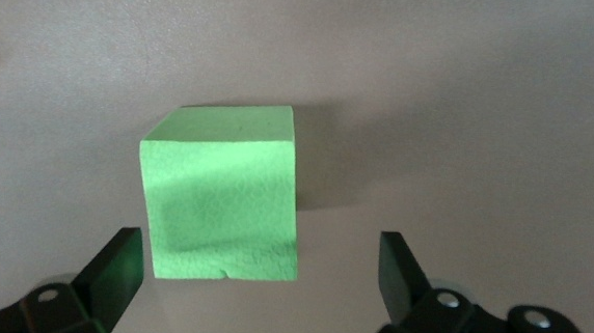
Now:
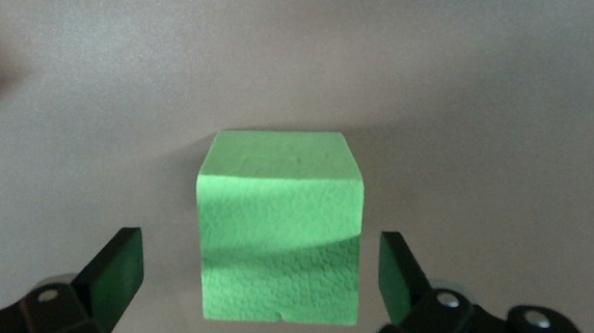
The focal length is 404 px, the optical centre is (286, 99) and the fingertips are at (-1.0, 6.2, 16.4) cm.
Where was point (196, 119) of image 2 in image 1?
[155, 98]
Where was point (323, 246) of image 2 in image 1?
[261, 205]
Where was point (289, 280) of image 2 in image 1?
[231, 239]
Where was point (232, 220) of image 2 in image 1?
[174, 181]
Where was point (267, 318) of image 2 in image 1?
[213, 276]
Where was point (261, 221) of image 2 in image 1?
[201, 182]
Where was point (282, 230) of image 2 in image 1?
[222, 190]
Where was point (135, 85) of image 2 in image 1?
[96, 67]
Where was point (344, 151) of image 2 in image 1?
[286, 120]
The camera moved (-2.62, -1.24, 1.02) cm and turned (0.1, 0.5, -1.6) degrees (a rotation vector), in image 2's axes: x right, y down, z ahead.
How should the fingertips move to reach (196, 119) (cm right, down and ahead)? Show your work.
Match in image 1: (155, 98)
Lens distortion: small
With the camera's turn undone = (155, 98) rotated by (-0.1, -0.5, 1.6) degrees = (151, 95)
Parallax in x = 151 - 196 = -45 px
Pixels from centre = 151 - 286 = -135 px
Depth = (focal length * move right - pixels from centre * move ahead) / parallax = (404 * (-2.62) - (-135) * 1.02) / (-45) = (-1058.48 - (-137.7)) / (-45) = -920.78 / (-45) = 20.5 cm
Right of the camera = (x - centre x) * depth / focal length = (196 - 286) * 20.5 / 404 = -4.6 cm
Down from the camera = (y - centre y) * depth / focal length = (119 - 99) * 20.5 / 404 = 1.0 cm
From the fingertips = (right, down, depth) - fingertips = (-4.6, 1.0, 20.5) - (-1.0, 6.2, 16.4) = (-3.6, -5.2, 4.1) cm
Between the fingers? no
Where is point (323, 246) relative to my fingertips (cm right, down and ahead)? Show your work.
Match in image 1: (261, 205)
Lens distortion: small
With the camera's turn undone = (261, 205) rotated by (-0.1, -0.5, 1.6) degrees = (254, 205)
Parallax in x = 254 - 323 = -69 px
Pixels from centre = 254 - 286 = -32 px
Depth = (focal length * move right - pixels from centre * move ahead) / parallax = (404 * (-2.62) - (-32) * 1.02) / (-69) = (-1058.48 - (-32.64)) / (-69) = -1025.84 / (-69) = 14.9 cm
Right of the camera = (x - centre x) * depth / focal length = (323 - 286) * 14.9 / 404 = 1.4 cm
Down from the camera = (y - centre y) * depth / focal length = (246 - 99) * 14.9 / 404 = 5.4 cm
From the fingertips = (right, down, depth) - fingertips = (1.4, 5.4, 14.9) - (-1.0, 6.2, 16.4) = (2.4, -0.8, -1.5) cm
Between the fingers? maybe
